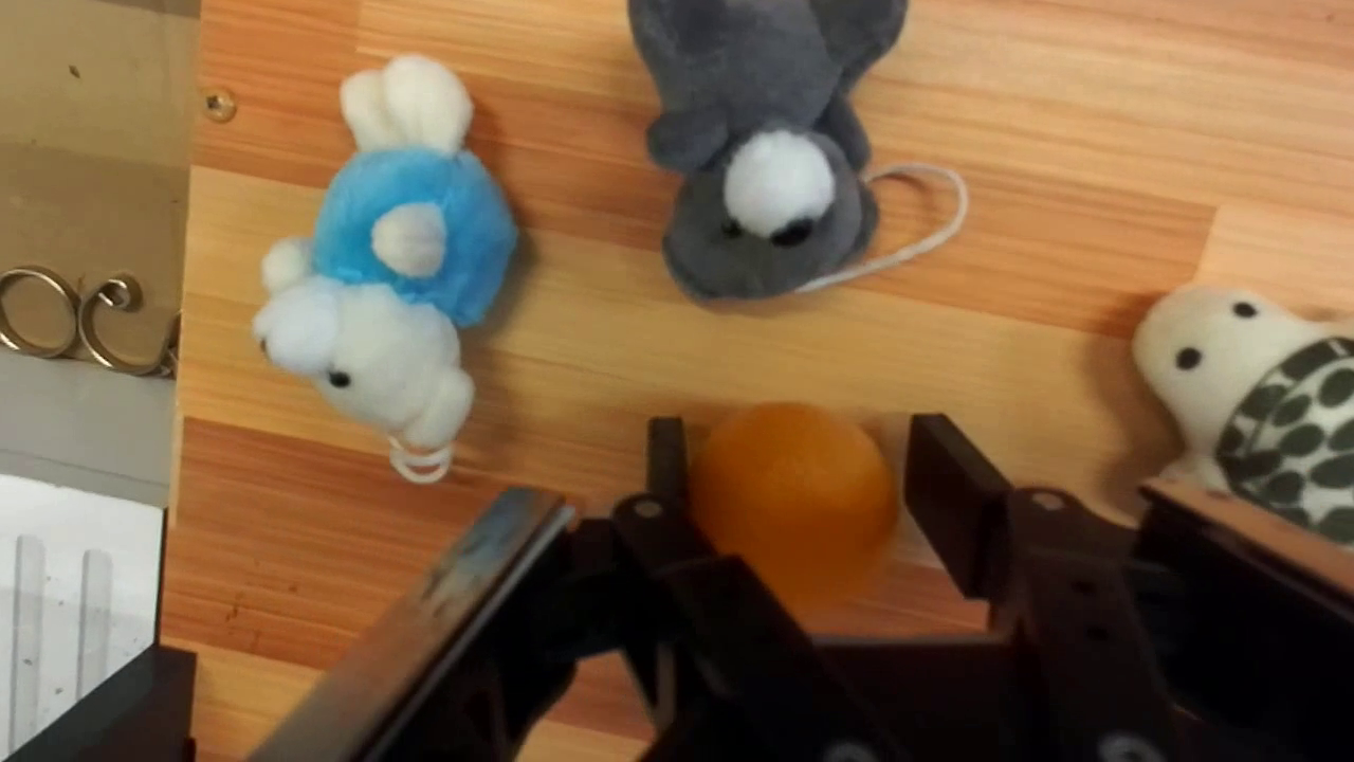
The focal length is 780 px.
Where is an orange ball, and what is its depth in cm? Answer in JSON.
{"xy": [794, 493], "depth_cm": 14.9}
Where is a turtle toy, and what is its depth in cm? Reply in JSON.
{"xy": [1269, 402], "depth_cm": 14.7}
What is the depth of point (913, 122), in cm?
17.1
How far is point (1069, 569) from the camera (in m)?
0.10
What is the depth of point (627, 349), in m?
0.19
